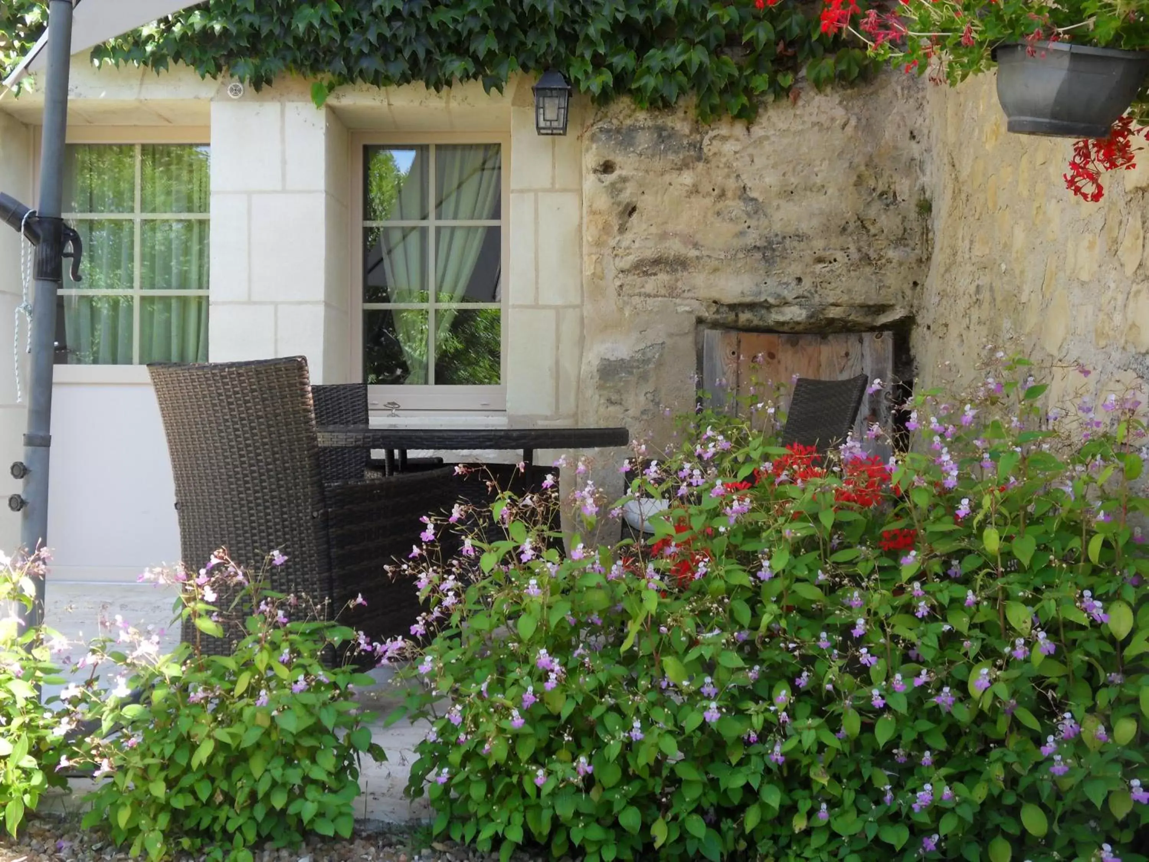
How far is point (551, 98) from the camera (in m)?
4.254
